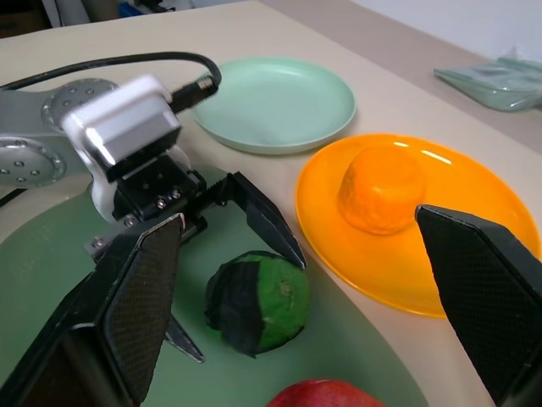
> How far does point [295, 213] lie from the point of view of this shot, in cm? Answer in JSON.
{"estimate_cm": 27.4}
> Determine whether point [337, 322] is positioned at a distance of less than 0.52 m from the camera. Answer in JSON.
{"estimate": true}
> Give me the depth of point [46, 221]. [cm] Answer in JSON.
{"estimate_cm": 27.2}
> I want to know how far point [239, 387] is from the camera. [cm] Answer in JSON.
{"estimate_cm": 19.6}
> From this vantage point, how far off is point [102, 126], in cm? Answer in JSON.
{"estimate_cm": 14.5}
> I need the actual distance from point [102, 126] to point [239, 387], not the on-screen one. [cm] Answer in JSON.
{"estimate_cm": 16.1}
